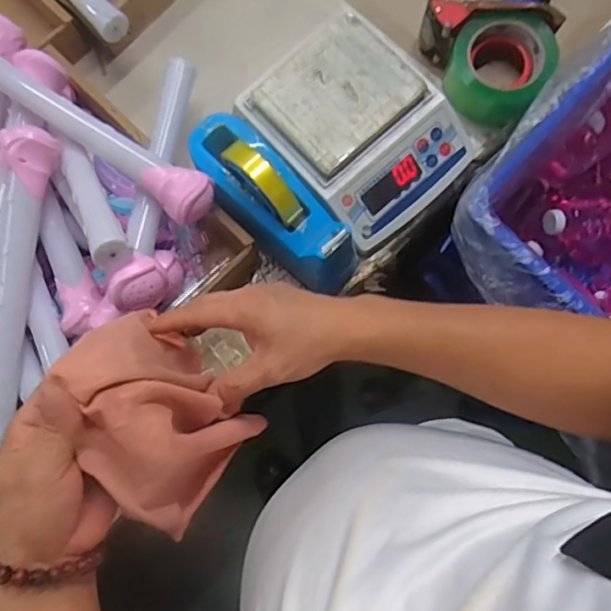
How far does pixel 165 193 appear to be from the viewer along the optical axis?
1.708 ft

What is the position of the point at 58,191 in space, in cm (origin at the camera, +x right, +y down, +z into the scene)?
(-26.3, -12.0, 57.2)

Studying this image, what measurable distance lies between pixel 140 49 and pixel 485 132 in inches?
17.06

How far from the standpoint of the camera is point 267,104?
0.576 m

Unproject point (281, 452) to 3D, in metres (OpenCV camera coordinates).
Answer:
(-0.056, 0.347, 1.290)

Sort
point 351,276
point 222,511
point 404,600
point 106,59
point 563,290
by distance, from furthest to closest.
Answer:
point 222,511
point 106,59
point 351,276
point 563,290
point 404,600

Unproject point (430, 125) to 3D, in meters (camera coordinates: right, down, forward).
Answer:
(0.135, -0.194, 0.592)

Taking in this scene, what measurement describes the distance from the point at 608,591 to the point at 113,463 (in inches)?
10.03

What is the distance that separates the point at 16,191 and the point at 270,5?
1.294ft

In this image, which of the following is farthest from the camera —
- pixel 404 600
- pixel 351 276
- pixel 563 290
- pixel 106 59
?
pixel 106 59

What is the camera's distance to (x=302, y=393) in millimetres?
1291

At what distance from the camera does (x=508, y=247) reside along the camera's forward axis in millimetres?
526

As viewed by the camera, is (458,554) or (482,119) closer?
(458,554)

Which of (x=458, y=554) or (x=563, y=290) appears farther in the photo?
(x=563, y=290)

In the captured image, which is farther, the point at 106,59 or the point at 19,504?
the point at 106,59

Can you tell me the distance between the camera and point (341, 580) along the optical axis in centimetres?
29.8

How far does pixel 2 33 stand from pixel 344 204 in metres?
0.395

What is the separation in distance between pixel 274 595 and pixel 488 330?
0.210 meters

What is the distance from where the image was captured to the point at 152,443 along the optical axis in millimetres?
316

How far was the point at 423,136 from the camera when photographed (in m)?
0.593

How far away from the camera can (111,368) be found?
1.015 ft

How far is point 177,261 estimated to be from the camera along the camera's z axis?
1.869 ft

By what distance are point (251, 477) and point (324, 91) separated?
0.957m
